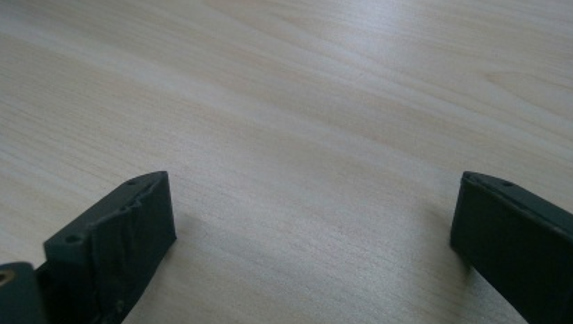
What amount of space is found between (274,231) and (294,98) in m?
0.058

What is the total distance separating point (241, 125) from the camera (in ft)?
0.410

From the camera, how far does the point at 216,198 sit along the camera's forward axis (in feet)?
0.366

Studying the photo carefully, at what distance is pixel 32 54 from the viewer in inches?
5.55

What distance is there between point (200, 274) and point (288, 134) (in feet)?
0.202

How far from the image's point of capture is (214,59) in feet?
0.460

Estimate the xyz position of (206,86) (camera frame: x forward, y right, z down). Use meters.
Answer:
(0.133, -0.035, -0.033)

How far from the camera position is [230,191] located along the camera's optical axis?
0.113 meters

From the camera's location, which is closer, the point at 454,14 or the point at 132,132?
the point at 132,132

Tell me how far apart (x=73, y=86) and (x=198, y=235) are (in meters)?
0.092

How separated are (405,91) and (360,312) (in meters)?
0.092

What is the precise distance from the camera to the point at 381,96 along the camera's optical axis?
0.431 ft

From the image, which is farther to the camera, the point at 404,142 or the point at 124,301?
the point at 404,142

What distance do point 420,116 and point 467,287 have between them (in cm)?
6.7

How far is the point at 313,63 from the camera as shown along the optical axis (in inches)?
5.48

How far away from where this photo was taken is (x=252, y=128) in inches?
4.89

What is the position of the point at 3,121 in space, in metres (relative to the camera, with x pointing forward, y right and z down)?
(0.125, -0.119, -0.017)

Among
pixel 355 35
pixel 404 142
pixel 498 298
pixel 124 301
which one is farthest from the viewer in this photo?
pixel 355 35

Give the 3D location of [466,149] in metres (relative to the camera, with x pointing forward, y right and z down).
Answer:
(0.121, 0.072, -0.005)

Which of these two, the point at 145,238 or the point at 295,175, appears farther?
the point at 295,175

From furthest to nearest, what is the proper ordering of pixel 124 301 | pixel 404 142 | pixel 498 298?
pixel 404 142, pixel 498 298, pixel 124 301

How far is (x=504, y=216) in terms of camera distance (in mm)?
70

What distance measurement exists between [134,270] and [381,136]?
0.098 metres
